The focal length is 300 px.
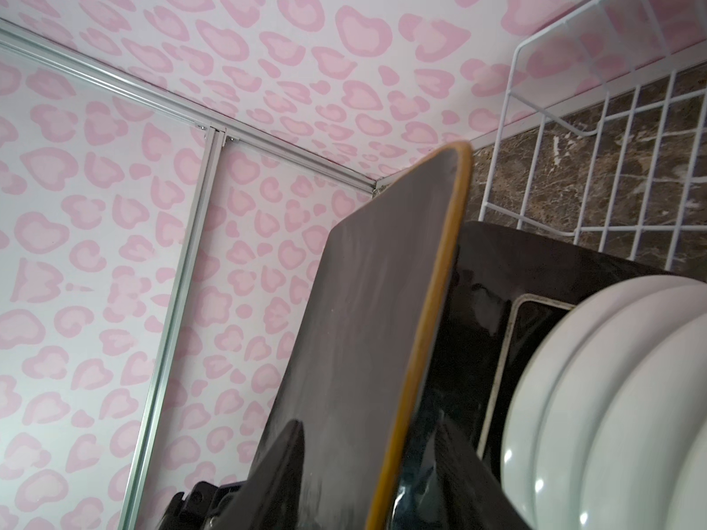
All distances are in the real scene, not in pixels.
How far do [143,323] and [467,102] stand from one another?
2.425ft

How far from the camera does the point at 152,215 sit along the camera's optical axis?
0.648 meters

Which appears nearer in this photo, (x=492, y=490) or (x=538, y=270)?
(x=492, y=490)

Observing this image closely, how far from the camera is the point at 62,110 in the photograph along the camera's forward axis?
580 mm

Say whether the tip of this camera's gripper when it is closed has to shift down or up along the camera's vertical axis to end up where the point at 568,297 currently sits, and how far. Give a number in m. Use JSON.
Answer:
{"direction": "up", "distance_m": 0.033}

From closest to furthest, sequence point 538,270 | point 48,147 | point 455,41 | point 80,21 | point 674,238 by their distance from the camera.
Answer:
point 538,270 → point 674,238 → point 455,41 → point 80,21 → point 48,147

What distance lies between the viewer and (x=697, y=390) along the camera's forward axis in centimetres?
11.8

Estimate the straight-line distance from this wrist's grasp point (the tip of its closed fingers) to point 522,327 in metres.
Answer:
0.121

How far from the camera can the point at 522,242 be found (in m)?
0.180

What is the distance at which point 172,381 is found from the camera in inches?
26.91

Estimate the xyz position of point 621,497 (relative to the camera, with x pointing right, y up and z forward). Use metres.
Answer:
(0.117, -0.095, 0.123)

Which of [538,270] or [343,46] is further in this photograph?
[343,46]

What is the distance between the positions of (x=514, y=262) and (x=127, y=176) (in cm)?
73.6

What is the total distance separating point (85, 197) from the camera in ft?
1.976

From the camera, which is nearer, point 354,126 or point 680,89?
point 680,89

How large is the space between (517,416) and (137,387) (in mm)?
757

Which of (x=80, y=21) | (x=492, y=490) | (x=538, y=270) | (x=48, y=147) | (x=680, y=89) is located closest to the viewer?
(x=492, y=490)

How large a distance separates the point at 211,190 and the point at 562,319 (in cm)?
71.4

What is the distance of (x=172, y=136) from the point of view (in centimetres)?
65.4

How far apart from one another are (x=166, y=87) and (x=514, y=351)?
74.7 centimetres

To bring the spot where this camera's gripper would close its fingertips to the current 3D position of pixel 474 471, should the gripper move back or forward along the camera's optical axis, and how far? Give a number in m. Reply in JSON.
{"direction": "back", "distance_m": 0.027}

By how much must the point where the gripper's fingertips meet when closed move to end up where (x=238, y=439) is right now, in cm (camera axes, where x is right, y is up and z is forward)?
(-28.9, -35.3, 65.4)

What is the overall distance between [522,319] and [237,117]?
0.689 m

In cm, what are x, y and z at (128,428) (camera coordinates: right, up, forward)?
(-47.6, -32.5, 65.1)

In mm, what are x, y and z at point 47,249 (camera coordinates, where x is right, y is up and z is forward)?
(-573, 27, 584)

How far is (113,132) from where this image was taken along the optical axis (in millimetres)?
613

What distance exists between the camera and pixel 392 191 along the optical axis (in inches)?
5.39
